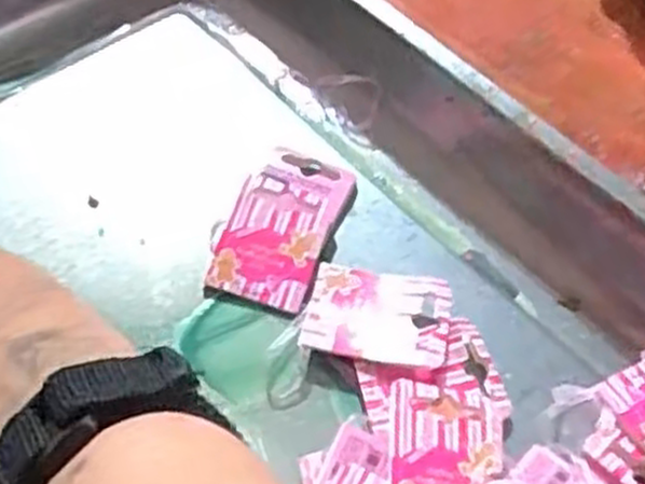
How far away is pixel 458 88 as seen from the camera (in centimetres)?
41.5

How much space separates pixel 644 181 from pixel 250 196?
205mm

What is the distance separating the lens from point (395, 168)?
17.15 inches

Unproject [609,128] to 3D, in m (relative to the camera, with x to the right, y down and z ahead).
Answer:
(0.154, -0.061, 0.472)

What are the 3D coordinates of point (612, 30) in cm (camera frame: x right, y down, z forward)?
(17.1, -12.5, 51.9)

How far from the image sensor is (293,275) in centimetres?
38.5

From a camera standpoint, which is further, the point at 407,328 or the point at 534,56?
the point at 534,56

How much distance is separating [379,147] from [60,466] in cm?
30.8

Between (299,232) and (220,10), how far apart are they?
17.1 cm

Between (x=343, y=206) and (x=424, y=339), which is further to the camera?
(x=343, y=206)

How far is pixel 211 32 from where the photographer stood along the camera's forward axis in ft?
1.597

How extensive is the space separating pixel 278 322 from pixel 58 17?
0.218 metres

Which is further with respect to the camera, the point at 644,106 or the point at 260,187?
the point at 644,106

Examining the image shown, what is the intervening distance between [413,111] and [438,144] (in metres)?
0.021

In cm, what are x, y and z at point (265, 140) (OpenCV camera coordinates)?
(-2.8, -5.1, 42.9)

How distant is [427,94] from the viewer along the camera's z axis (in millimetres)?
425

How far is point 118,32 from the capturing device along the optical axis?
0.477 m

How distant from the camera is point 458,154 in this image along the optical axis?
1.401 feet

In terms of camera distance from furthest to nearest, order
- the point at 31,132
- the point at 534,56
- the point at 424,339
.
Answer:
the point at 534,56
the point at 31,132
the point at 424,339

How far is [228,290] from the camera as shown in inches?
15.08

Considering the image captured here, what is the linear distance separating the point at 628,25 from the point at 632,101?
0.087 metres

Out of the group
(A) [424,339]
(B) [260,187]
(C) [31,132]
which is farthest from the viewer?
(C) [31,132]

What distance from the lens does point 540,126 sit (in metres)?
0.392
